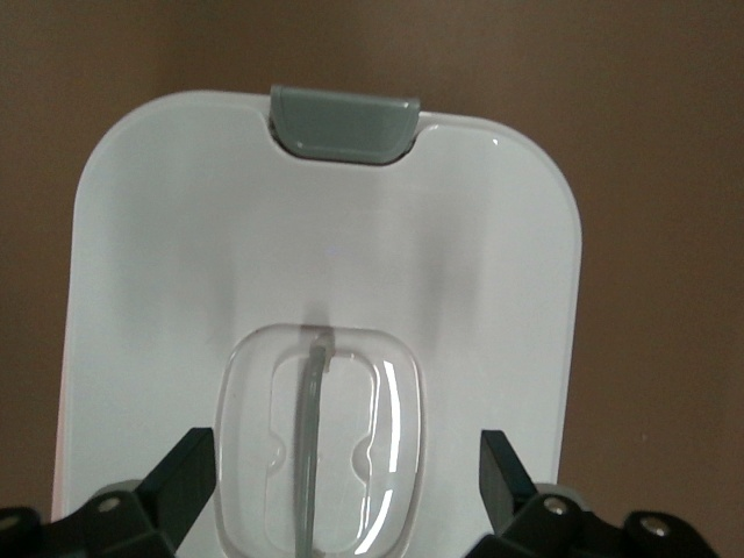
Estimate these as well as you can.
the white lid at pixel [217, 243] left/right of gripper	left
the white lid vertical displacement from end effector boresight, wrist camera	3.0 inches up
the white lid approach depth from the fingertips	2.0 inches
